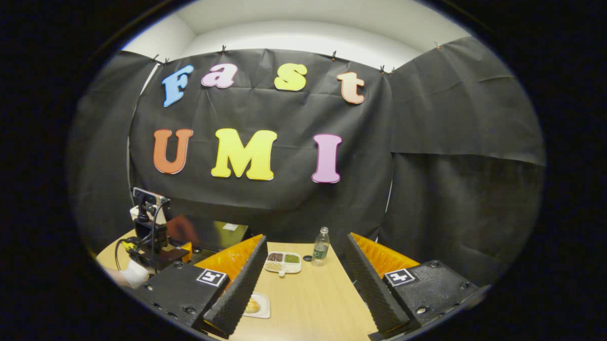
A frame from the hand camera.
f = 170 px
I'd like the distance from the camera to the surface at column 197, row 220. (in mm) 582 millimeters from the camera.
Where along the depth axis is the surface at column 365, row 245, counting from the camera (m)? Close to 0.117 meters.
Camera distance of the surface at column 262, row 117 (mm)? 861 millimeters, roughly.
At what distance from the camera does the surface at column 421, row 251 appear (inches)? The camera is 22.2 inches from the surface at column 421, row 251.
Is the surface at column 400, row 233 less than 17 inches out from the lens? no
